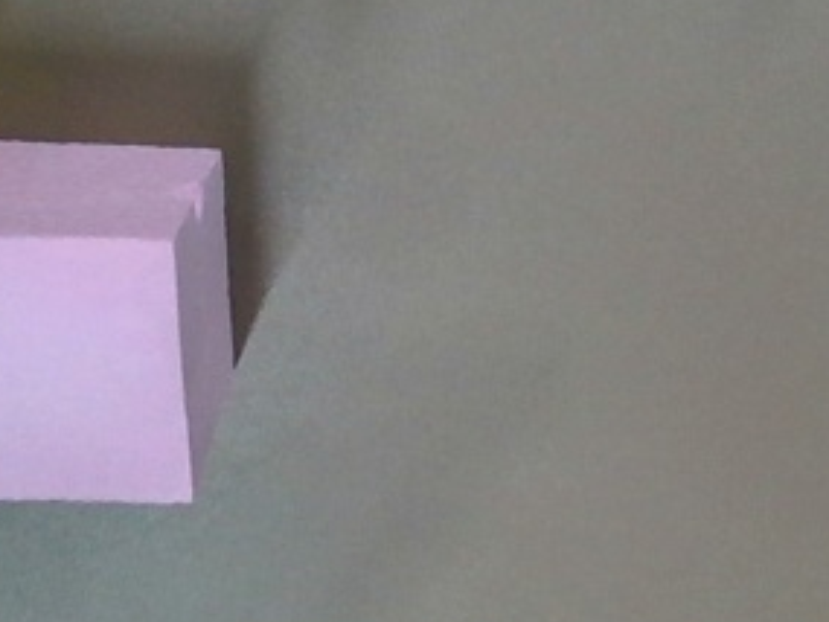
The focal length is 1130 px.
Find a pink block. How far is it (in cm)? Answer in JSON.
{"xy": [53, 324], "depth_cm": 22.4}
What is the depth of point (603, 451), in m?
0.319
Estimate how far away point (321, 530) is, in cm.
32.2
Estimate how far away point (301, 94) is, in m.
0.271
